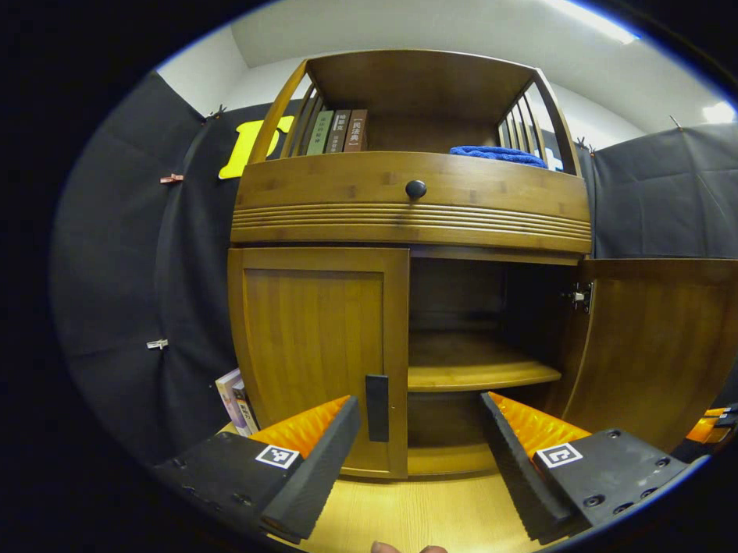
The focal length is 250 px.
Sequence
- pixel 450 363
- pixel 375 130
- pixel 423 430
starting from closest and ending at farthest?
1. pixel 450 363
2. pixel 423 430
3. pixel 375 130

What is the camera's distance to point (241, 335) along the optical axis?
0.356 m

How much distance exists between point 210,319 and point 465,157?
3.238 feet

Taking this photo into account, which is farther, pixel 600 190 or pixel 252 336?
pixel 600 190

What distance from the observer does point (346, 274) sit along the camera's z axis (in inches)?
13.17

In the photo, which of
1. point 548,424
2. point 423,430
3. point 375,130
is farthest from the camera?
point 375,130

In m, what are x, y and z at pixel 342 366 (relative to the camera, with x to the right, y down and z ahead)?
(-0.043, 0.149, 0.344)

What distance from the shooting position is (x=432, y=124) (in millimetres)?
673

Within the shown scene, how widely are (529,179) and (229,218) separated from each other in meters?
0.898

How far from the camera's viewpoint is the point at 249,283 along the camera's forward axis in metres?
0.354

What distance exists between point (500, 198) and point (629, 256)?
2.940ft

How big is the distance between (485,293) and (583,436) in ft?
2.245

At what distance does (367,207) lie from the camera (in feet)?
1.063

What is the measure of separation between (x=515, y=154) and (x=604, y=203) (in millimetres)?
895

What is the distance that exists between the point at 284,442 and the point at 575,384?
399mm

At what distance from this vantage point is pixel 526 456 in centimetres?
5.8

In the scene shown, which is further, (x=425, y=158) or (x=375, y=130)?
(x=375, y=130)

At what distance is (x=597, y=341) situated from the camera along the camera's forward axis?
0.222 meters

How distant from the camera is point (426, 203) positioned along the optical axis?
313 mm

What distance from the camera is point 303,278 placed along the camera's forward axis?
0.343 metres

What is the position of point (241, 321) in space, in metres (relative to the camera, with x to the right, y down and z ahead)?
(-0.205, 0.078, 0.355)

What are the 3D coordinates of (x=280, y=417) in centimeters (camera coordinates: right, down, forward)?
(-17.5, 28.3, 36.6)

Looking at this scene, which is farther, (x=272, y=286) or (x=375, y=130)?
(x=375, y=130)
